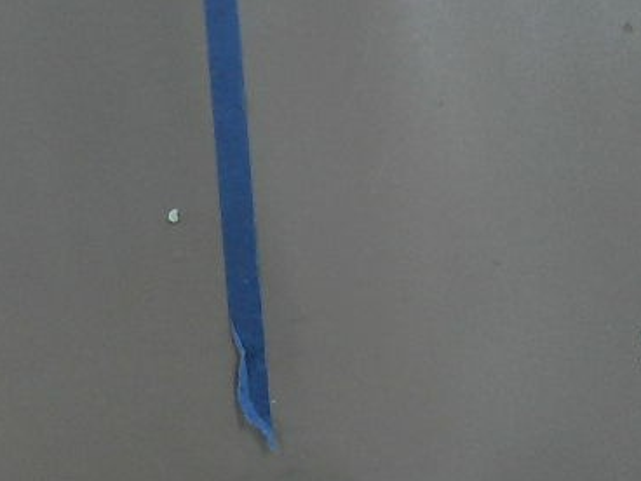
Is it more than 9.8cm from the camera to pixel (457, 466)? Yep.
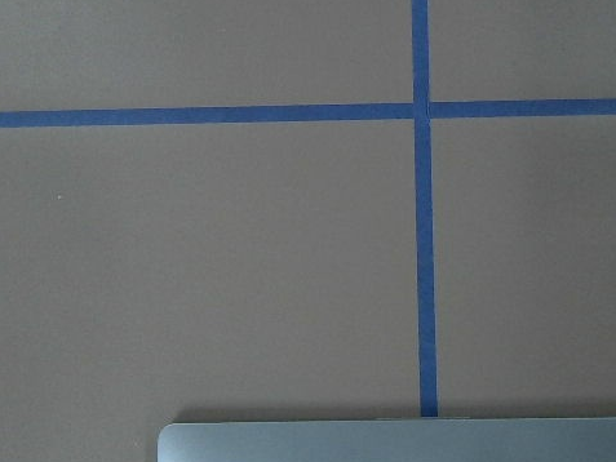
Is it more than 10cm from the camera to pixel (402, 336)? Yep.
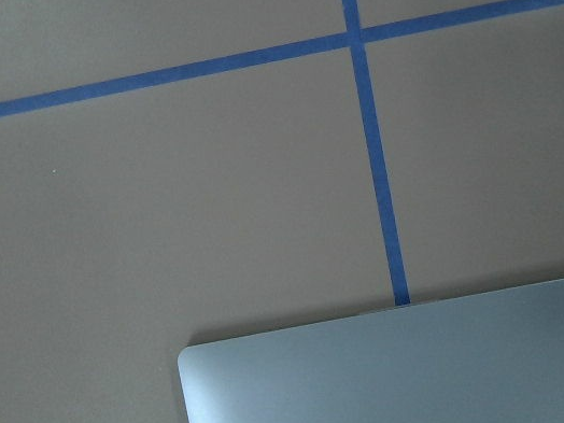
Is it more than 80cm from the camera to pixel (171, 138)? Nope.
